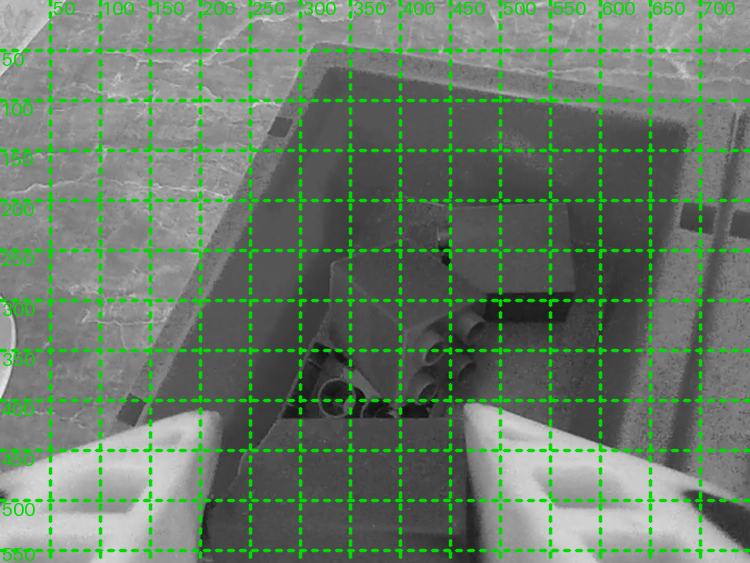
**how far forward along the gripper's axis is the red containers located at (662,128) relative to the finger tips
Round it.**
About 0.06 m along the axis.

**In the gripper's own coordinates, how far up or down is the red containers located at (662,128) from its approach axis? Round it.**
Around 0.04 m up, I think.

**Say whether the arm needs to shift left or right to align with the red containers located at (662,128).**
Right for the red containers located at (662,128).

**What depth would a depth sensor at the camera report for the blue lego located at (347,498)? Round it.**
About 0.08 m from the camera.

